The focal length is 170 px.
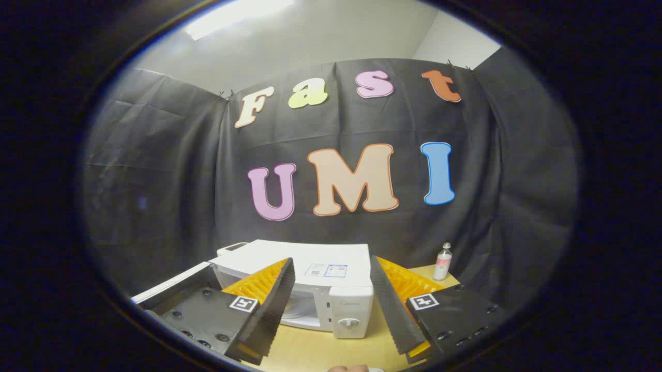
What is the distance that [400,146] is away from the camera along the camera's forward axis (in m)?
0.64

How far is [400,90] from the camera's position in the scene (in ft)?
2.09

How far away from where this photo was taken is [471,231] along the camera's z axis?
57.5cm

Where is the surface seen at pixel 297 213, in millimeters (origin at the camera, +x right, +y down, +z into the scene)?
(-158, 129, 743)

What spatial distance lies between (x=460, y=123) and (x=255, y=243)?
3.466 feet

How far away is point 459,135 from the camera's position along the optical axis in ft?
1.87

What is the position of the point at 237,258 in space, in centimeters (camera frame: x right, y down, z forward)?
(-26.7, 22.0, 37.5)

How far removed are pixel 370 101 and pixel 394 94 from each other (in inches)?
5.31

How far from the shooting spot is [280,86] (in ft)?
2.62

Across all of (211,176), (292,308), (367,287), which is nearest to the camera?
(367,287)

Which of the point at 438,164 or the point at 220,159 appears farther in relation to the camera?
the point at 220,159

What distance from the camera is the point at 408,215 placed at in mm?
643

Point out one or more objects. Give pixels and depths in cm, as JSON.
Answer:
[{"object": "label", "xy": [326, 269], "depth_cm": 33.2}, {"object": "control panel", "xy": [351, 310], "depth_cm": 22.8}]

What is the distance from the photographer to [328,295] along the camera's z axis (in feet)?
0.87

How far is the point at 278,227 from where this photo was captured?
76.7 centimetres

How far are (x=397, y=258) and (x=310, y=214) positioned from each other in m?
0.46

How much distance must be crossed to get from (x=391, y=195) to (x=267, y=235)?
2.086ft

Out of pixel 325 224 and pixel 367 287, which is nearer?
pixel 367 287
